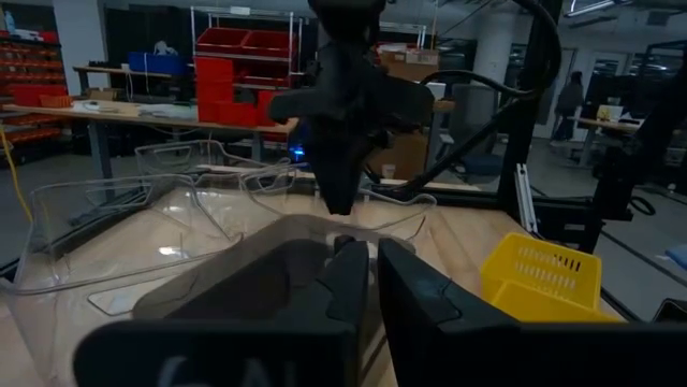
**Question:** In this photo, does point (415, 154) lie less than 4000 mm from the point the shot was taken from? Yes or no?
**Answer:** yes

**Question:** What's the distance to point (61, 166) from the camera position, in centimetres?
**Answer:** 351.8 cm

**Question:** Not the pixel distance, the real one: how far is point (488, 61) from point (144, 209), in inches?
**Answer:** 203.0 in

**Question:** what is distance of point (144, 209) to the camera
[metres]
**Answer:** 0.637 m

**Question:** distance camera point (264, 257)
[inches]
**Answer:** 13.4 in

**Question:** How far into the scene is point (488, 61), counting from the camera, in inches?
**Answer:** 189.3 in

